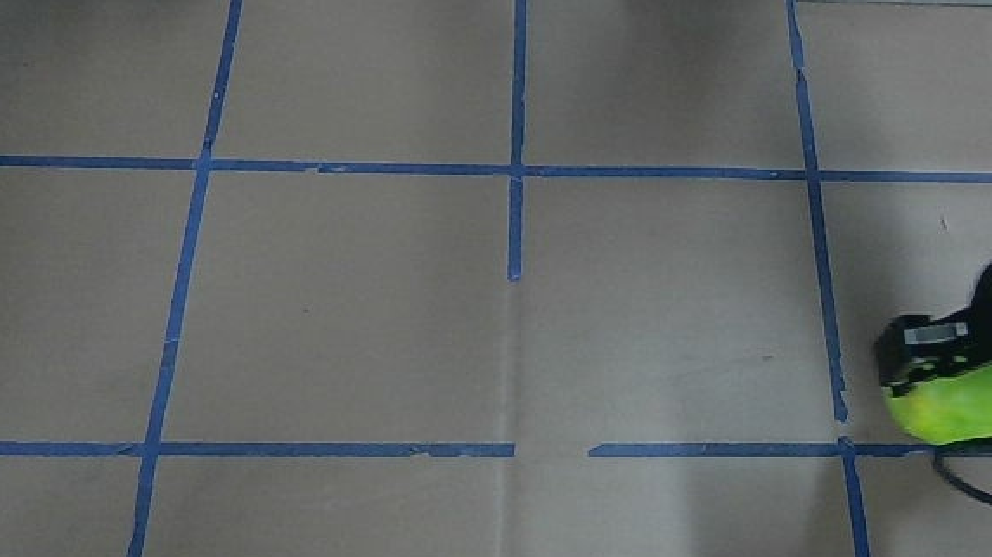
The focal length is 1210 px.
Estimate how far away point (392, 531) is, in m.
0.821
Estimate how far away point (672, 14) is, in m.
1.059
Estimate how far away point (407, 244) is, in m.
0.937
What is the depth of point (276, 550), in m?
0.810
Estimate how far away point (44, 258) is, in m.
0.910
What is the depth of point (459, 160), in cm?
97.7
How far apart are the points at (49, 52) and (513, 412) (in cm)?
50.8
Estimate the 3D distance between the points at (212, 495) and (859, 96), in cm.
61.0
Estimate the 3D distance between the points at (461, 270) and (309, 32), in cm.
27.3
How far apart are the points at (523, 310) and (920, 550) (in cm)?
33.2
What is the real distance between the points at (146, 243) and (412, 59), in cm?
26.7
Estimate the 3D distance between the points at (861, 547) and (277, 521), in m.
0.400
